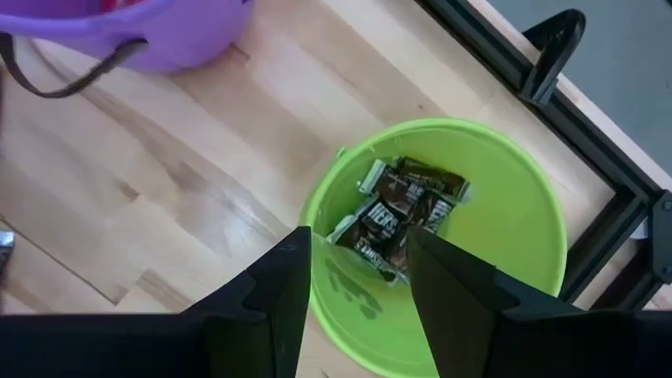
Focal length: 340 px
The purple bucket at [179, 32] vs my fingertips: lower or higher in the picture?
higher
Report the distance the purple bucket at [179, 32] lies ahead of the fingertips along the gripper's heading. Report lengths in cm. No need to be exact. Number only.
10
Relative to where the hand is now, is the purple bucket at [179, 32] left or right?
left
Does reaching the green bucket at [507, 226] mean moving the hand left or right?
right
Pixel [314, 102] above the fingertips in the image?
yes
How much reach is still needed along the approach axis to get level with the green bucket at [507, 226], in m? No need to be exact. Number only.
0.11
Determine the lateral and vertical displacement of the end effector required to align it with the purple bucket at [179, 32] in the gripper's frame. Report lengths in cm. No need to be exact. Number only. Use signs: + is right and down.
(-9, -7)
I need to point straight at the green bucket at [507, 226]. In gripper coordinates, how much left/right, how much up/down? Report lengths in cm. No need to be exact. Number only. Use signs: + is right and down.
(10, 5)
